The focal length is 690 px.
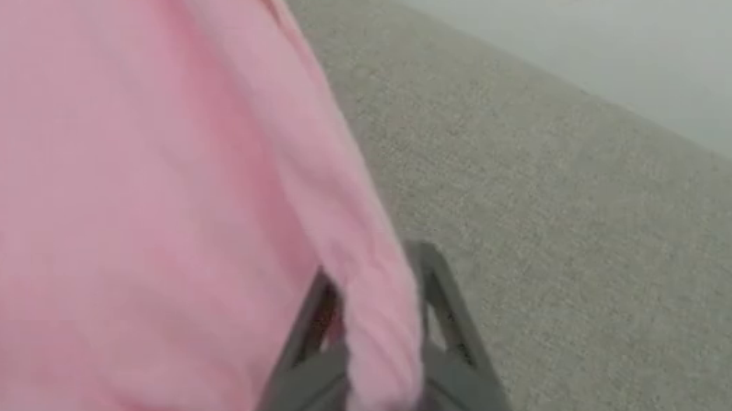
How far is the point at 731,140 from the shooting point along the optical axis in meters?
0.46

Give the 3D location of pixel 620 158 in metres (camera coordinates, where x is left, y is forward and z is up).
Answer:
(-0.115, 0.308, 0.021)

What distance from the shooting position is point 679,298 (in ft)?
0.81

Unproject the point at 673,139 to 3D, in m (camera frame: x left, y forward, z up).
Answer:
(-0.154, 0.340, 0.033)

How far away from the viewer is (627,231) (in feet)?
0.88

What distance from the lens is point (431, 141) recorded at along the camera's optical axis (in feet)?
0.91

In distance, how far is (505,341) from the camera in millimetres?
210

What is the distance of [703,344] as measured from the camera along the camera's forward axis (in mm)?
233

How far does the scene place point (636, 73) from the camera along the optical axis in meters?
0.47

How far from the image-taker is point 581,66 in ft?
1.58

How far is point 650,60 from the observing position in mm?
456
